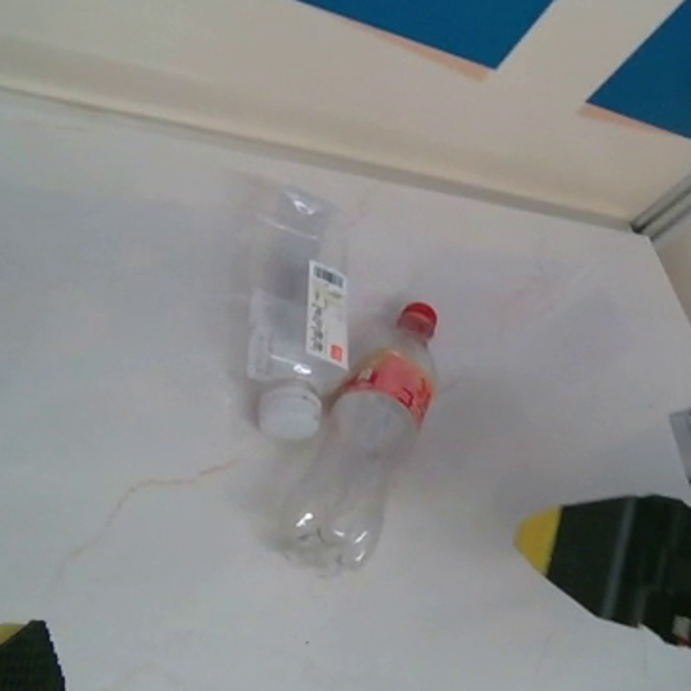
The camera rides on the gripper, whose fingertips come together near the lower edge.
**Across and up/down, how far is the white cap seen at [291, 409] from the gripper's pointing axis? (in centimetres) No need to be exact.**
8 centimetres left, 16 centimetres down

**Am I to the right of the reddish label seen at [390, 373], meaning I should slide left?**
Yes

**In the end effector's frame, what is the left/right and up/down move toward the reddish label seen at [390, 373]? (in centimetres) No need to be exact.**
2 centimetres left, 15 centimetres down

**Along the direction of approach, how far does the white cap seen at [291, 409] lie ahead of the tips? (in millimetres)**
361 millimetres

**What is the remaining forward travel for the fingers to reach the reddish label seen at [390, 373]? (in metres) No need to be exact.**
0.41 metres

